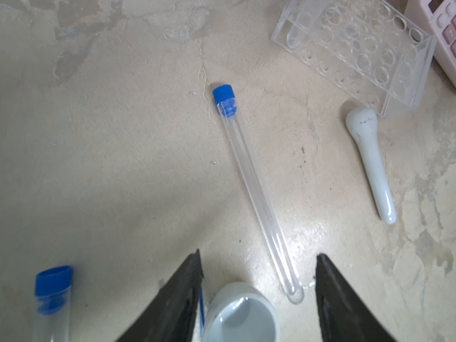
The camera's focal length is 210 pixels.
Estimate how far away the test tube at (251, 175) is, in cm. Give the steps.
True size ≈ 16.6 cm
Opposite edges: (220, 86), (297, 303)
Size in pixels = √((297 - 220)² + (303 - 86)²) = 230 px
Distance from the camera = focal length × true size / size in pixels = 210 × 16.6 / 230 = 15.2 cm
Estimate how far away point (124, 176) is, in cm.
14.8
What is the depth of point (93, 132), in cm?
14.7
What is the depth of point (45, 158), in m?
0.138
